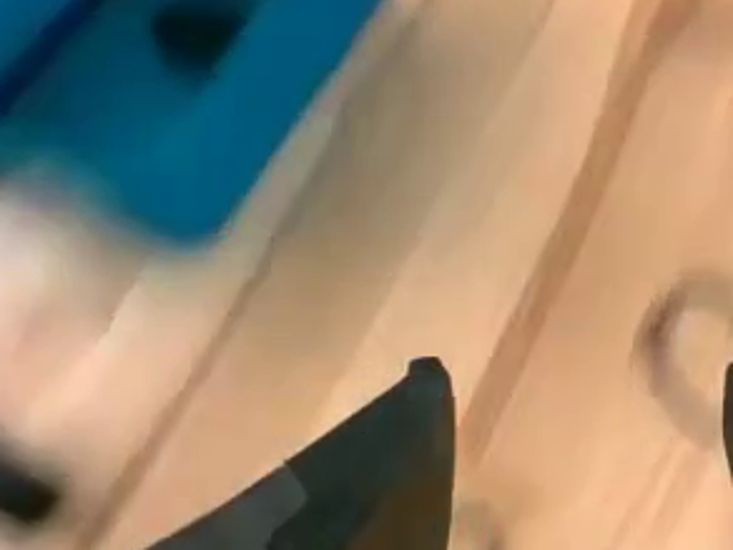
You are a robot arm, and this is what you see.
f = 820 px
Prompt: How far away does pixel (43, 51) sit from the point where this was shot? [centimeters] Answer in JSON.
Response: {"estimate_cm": 36.6}

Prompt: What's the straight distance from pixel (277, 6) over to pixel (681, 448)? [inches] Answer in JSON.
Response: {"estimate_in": 7.9}

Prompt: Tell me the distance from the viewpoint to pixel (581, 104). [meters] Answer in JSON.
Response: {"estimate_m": 0.325}

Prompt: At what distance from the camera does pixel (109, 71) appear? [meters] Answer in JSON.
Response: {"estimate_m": 0.366}

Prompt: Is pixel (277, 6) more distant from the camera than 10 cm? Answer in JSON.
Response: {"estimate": true}

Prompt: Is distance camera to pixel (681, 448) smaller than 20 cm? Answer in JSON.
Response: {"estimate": false}

